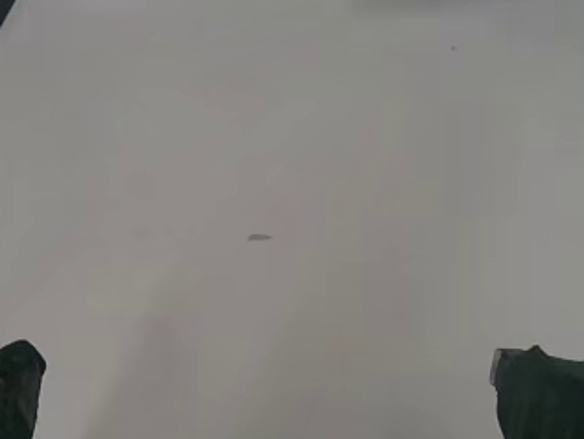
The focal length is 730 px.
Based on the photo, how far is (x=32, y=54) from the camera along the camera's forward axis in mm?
269

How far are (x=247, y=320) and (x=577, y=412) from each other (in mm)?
116

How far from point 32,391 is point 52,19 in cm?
21.7

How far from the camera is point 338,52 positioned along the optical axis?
0.848 ft

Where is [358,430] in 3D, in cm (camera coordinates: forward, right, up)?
(16.7, 1.5, -4.9)

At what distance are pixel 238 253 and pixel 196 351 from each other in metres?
0.033

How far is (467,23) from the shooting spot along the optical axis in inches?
10.46

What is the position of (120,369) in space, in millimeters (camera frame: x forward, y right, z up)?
(180, -44, -38)

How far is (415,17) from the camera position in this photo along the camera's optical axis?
0.269m

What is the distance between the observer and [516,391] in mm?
98

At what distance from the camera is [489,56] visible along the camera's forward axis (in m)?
0.255

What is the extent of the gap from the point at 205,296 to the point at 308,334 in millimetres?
30

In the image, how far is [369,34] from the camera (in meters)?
0.264

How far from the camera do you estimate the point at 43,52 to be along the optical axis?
0.883 ft

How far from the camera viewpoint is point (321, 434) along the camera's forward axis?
0.167 meters

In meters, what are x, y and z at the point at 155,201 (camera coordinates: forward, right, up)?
(0.218, -0.041, 0.005)
